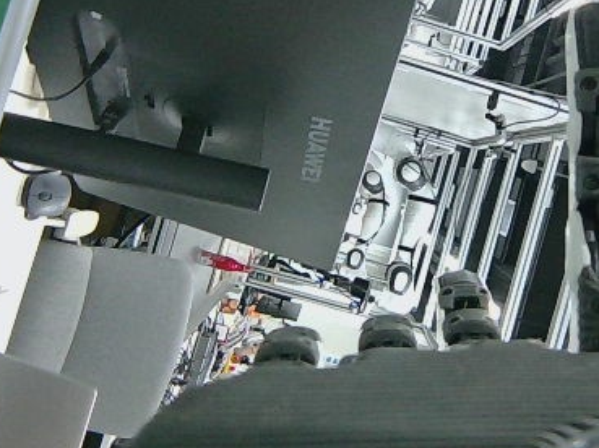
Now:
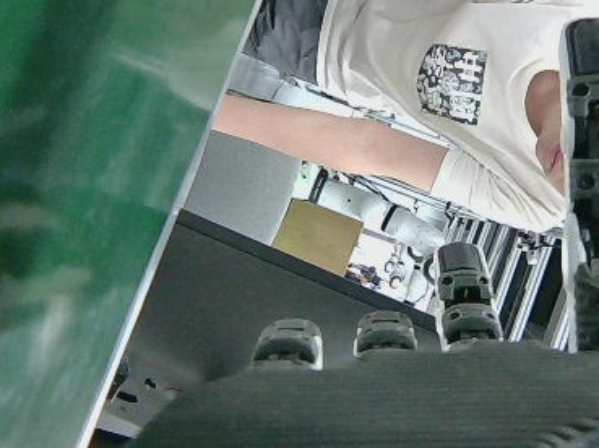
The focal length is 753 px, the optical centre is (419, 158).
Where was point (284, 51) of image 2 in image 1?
out of view
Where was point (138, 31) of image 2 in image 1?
out of view
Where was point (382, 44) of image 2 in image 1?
out of view
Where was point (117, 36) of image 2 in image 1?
out of view
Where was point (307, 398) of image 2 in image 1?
on the gripper
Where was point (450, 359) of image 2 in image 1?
on the gripper
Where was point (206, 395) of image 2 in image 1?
on the gripper
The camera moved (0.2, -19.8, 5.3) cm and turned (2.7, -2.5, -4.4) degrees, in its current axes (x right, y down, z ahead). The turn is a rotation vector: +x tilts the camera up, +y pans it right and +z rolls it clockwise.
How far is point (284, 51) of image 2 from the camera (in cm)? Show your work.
In image 1: out of view, so can't triangulate
Depth ≈ 141.2 cm
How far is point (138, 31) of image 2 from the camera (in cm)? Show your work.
In image 1: out of view, so can't triangulate
Depth ≈ 12.4 cm
